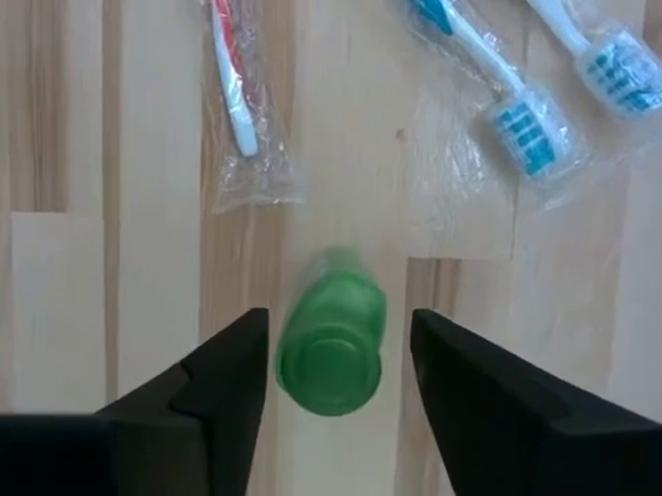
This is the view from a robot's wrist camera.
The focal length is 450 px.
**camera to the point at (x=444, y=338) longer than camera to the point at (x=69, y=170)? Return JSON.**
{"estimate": false}

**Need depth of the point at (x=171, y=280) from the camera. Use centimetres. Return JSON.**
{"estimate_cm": 18.7}

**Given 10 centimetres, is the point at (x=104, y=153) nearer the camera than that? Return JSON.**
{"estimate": false}

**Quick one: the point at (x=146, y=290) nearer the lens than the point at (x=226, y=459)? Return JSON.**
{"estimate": false}

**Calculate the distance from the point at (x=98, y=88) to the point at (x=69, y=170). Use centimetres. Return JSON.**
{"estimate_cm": 3.7}

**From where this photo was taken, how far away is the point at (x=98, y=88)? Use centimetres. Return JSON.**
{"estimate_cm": 18.1}

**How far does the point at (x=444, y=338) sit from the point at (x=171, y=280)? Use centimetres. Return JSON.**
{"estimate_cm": 13.5}

